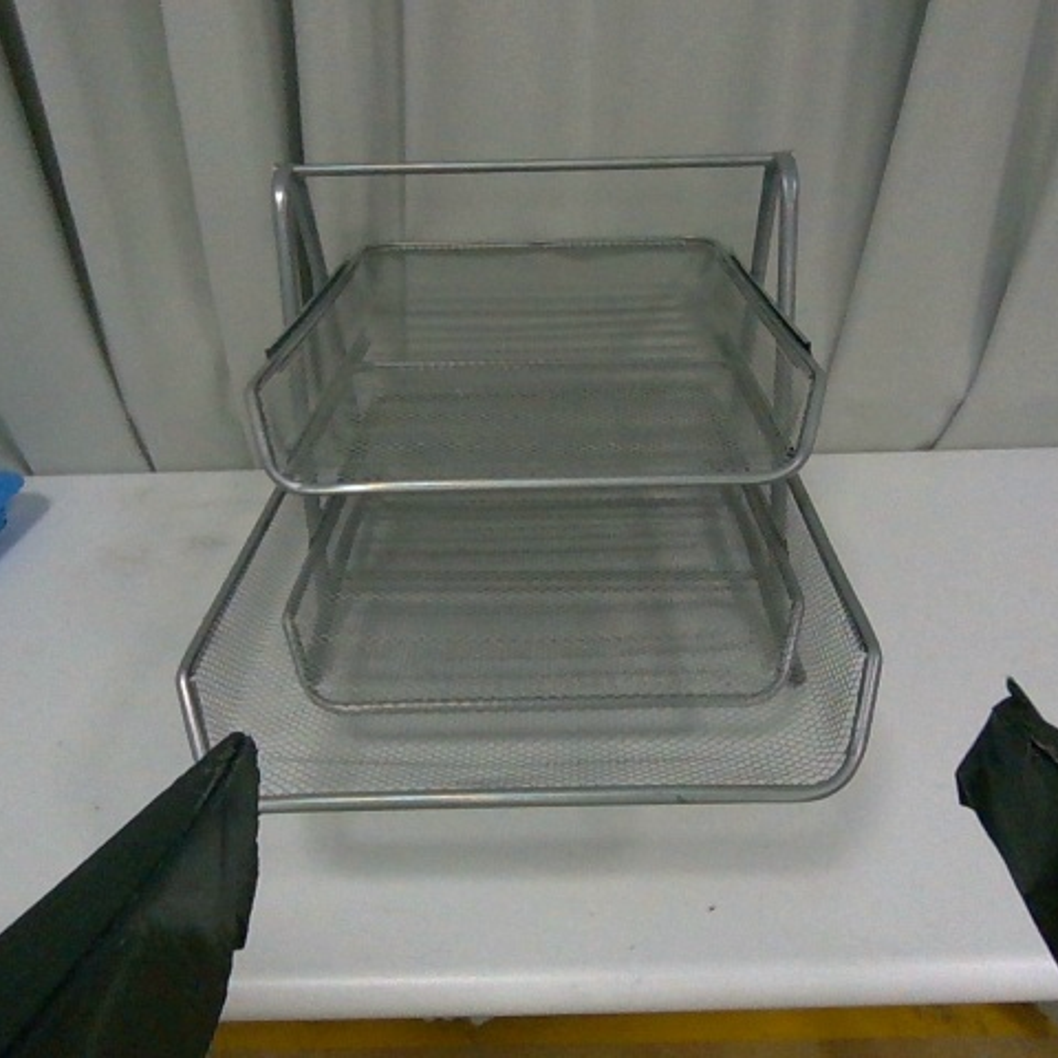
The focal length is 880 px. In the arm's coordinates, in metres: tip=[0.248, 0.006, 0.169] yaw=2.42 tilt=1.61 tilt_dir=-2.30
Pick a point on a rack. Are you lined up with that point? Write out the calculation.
Rack: pixel (534, 472)
Where the gripper would land if lowered straight down: below the picture
Error right in the picture: about 0.000 m
Error up in the picture: about 0.285 m
Picture right, in the arm's axes = (cos(yaw), sin(yaw)) = (cos(2.42), sin(2.42)) = (-0.751, 0.661)
Picture up, in the arm's axes = (-sin(yaw), cos(yaw)) = (-0.661, -0.751)
Move = error right * picture right + error up * picture up = 0.000 * (-0.751, 0.661) + 0.285 * (-0.661, -0.751) = (-0.188, -0.214) m
New position = tip + move = (0.248, 0.006) + (-0.188, -0.214) = (0.060, -0.208) m
Distance to move = sqrt((-0.188)^2 + (-0.214)^2) = 0.285 m
Lined up (within 0.02 m)? 0.285 >= 0.02, so no
